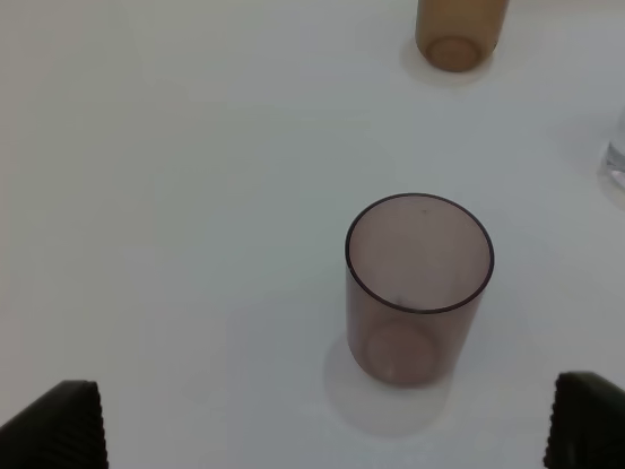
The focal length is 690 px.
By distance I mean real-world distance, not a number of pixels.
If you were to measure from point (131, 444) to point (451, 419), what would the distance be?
159 mm

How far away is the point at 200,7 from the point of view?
580 millimetres

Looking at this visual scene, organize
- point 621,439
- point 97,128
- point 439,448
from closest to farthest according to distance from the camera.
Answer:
point 621,439
point 439,448
point 97,128

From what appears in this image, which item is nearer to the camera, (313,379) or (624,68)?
(313,379)

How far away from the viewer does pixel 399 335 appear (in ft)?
1.020

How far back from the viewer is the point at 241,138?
1.568 feet

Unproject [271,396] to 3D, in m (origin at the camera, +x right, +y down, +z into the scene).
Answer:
(-0.021, 0.084, 0.357)

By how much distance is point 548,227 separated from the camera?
423 millimetres

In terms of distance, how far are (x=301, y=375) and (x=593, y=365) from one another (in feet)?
0.499

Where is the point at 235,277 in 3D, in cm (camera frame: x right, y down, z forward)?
(-4.5, 2.5, 40.4)

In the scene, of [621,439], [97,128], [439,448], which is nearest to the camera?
[621,439]

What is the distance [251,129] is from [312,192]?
2.94 inches

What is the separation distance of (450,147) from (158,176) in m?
0.197

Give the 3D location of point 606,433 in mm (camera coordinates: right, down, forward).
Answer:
(39, 26, 94)

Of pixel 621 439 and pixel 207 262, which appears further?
pixel 207 262

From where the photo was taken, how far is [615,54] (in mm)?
525

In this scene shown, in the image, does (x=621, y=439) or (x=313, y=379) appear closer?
(x=621, y=439)

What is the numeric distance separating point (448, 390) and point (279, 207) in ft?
0.509

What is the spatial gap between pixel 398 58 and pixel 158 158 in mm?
201

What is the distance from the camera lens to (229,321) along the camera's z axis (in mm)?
385

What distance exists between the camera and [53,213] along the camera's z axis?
439 mm

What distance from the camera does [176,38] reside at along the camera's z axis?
0.552m

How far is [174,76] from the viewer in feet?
1.714
